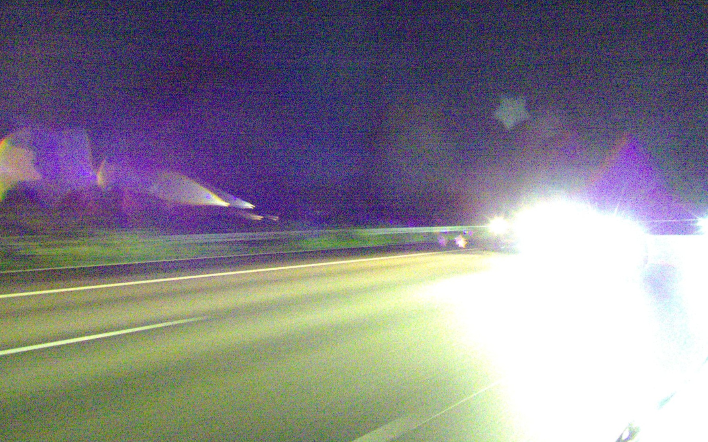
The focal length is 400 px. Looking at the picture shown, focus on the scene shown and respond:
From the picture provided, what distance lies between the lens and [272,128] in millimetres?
20396

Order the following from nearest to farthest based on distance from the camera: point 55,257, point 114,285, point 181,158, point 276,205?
point 114,285
point 55,257
point 181,158
point 276,205

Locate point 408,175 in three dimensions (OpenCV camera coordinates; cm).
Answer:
(392, -319, 2878)

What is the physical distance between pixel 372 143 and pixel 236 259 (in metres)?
20.2

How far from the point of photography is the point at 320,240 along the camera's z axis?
57.7 feet

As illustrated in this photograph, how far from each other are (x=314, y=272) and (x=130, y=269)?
519 cm

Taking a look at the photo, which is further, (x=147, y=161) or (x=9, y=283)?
(x=147, y=161)

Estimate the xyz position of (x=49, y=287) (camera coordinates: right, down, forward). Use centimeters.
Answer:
(-622, 131, 786)

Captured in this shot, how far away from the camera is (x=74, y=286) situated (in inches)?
318

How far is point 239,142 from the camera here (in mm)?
19392

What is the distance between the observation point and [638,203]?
6607 cm

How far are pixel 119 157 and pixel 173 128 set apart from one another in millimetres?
3406

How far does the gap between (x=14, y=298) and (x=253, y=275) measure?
448 centimetres

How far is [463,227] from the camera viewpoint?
2646 cm

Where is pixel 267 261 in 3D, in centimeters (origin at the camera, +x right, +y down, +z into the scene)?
(-276, 124, 1247)

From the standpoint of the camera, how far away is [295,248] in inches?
663

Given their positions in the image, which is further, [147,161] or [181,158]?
[147,161]

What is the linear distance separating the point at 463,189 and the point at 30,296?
31930 mm

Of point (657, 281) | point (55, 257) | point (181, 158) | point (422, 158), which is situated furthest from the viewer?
point (422, 158)

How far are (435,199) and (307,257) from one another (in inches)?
845

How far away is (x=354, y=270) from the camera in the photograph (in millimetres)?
10588

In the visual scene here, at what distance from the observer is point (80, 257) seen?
1132 centimetres
